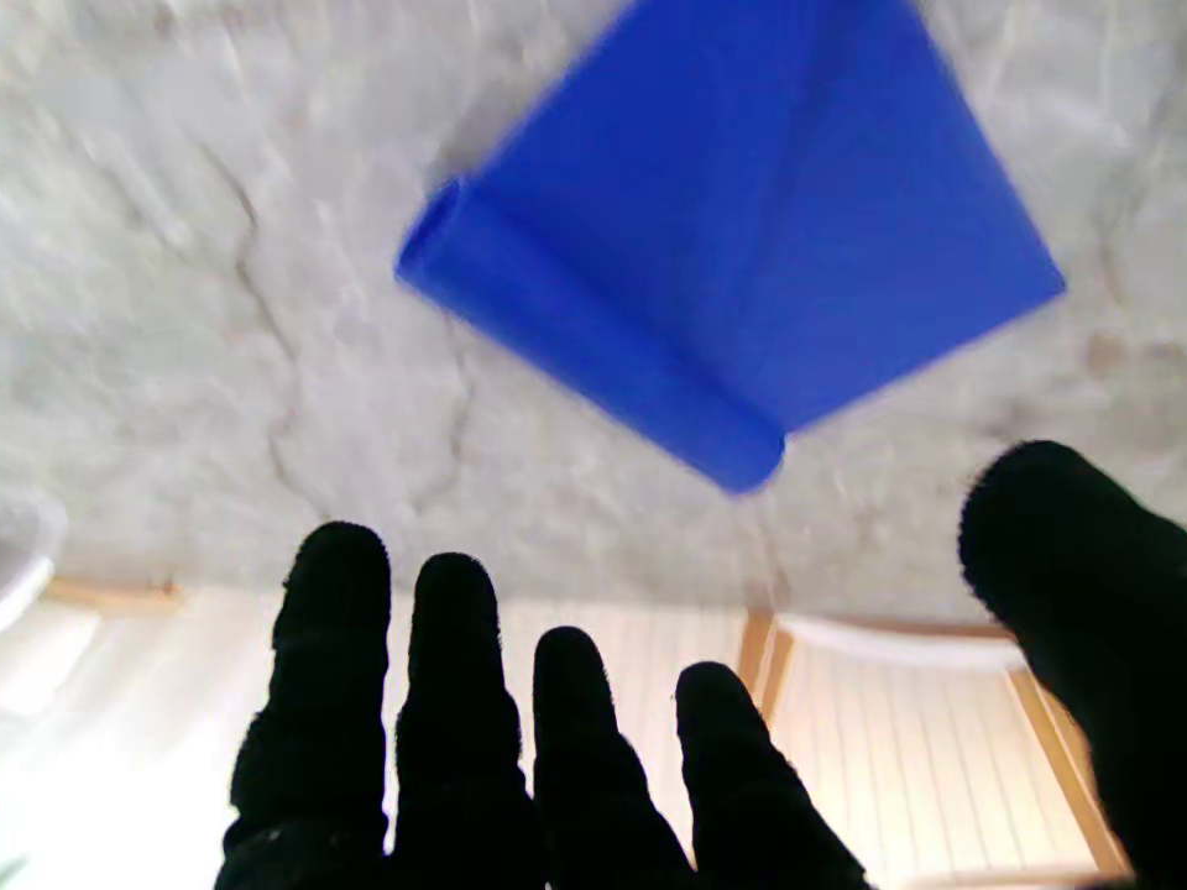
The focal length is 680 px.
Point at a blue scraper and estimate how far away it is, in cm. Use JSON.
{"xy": [733, 261], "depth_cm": 14.7}
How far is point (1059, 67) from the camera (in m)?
0.114
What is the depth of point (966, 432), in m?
0.204
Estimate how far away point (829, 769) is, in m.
0.306
